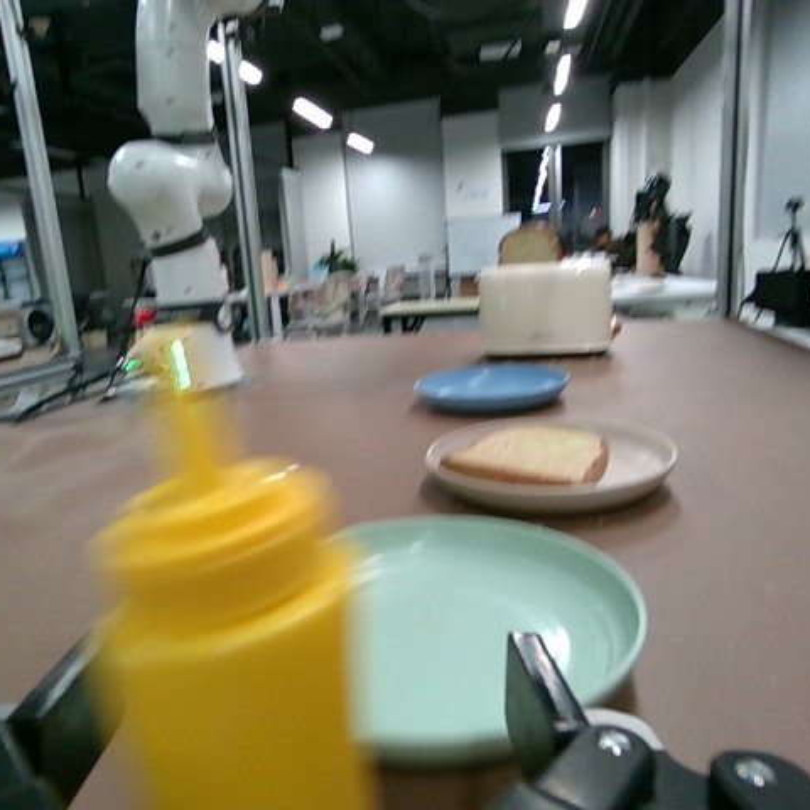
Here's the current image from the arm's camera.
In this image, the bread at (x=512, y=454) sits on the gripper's right.
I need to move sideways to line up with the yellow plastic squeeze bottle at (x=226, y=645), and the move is 9 millimeters left.
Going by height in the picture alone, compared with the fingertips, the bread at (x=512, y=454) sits higher.
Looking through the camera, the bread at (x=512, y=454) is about 535 millimeters away.
